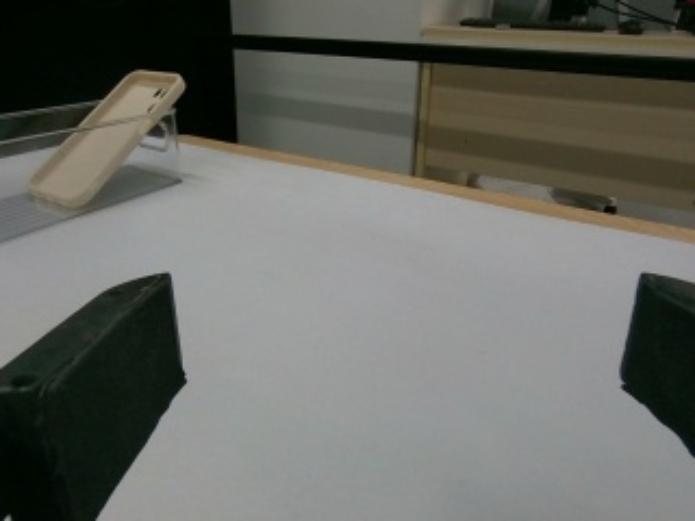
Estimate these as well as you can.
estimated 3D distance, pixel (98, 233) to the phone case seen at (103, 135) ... 3.7 inches
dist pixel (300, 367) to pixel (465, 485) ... 3.8 inches
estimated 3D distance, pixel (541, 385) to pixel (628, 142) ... 51.4 inches
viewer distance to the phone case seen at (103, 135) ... 16.3 inches
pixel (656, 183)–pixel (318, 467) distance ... 56.4 inches
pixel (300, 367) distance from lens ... 9.5 inches
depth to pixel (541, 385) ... 9.0 inches
